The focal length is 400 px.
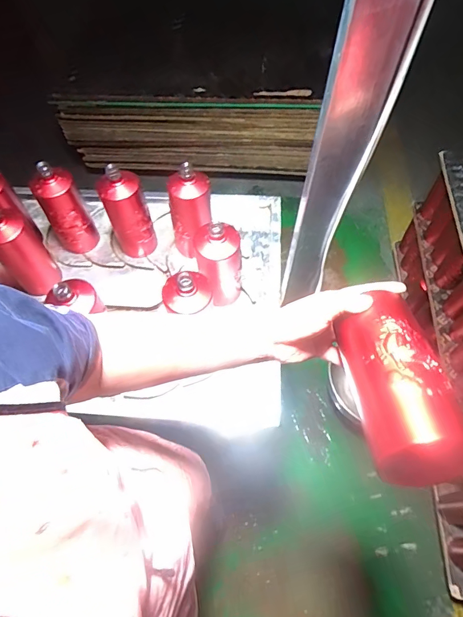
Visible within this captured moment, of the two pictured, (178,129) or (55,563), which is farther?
(178,129)

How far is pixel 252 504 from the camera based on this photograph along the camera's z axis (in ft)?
4.303

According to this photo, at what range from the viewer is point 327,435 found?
137.5 cm

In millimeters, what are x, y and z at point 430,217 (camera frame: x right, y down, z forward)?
(679, -311, 1372)

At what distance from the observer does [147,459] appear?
1.915 ft

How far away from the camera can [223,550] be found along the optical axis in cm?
122.5

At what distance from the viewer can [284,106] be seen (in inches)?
61.62

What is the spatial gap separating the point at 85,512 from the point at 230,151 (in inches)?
64.81

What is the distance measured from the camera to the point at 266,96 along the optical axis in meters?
1.542

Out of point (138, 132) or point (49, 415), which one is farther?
point (138, 132)

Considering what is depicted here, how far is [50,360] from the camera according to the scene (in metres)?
0.270

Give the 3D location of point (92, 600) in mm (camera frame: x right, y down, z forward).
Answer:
(-89, 188, 258)

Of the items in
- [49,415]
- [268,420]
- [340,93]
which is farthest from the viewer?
[268,420]

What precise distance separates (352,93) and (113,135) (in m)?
1.475

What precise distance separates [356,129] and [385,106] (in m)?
0.037

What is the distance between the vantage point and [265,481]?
4.440 ft

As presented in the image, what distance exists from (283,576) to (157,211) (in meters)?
1.103

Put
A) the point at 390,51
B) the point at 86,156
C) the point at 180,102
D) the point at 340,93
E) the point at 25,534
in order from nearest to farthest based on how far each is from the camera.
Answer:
the point at 25,534 < the point at 390,51 < the point at 340,93 < the point at 180,102 < the point at 86,156

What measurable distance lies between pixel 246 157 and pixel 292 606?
1622 millimetres

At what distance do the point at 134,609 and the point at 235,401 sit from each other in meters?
0.471

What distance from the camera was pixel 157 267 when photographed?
88.5 centimetres

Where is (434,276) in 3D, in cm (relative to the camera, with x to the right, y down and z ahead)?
(65.9, -10.5, 130.6)

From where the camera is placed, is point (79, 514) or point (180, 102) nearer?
point (79, 514)
